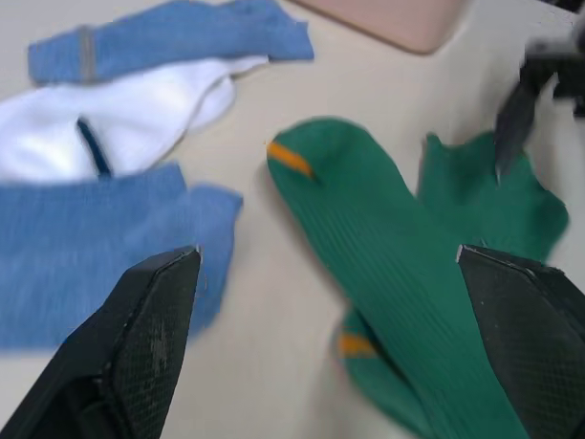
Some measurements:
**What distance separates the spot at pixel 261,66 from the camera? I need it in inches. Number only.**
12

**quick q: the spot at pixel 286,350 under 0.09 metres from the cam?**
No.

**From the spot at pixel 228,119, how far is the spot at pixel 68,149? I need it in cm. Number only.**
10

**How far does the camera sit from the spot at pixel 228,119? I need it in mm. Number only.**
245

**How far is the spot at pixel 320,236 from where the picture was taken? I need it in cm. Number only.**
19

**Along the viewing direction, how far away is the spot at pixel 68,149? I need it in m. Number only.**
0.19

